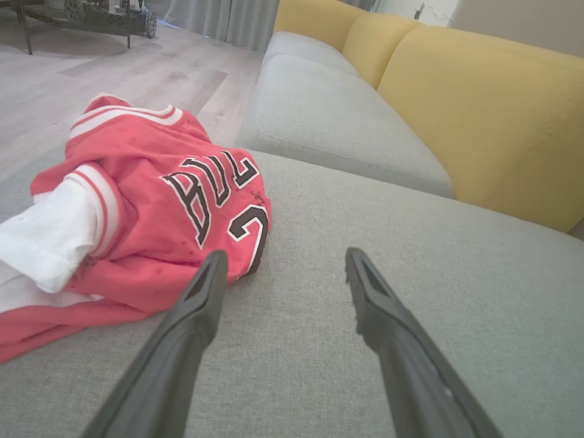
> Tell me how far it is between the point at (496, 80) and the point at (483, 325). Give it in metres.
0.678
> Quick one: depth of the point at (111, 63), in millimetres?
1590
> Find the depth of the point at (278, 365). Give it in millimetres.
226
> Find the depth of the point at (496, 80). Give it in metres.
0.717
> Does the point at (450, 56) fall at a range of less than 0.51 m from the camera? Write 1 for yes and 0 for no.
0
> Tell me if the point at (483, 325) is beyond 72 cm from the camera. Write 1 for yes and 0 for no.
0
